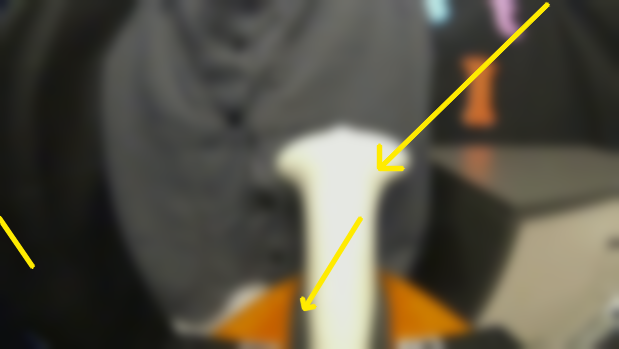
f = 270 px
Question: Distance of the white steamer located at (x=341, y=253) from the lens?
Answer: Approximately 12.1 cm.

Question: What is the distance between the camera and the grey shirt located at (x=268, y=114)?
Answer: It's about 28.7 cm away.

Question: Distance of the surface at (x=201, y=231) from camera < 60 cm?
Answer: yes

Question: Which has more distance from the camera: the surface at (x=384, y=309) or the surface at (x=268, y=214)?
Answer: The farther one is the surface at (x=268, y=214).

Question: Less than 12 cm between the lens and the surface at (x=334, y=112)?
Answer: no

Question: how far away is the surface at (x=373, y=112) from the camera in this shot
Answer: The camera is 27.3 cm from the surface at (x=373, y=112).

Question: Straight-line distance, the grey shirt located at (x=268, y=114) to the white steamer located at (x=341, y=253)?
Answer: I'd say 21.3 cm.

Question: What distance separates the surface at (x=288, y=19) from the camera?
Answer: Depth: 26.9 cm.

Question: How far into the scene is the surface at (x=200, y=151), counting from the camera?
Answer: The depth is 30.0 cm.

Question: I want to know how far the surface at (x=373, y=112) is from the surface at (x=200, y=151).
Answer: ~20.5 cm

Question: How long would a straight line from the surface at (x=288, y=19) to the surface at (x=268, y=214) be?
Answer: It comes to 26.3 cm.

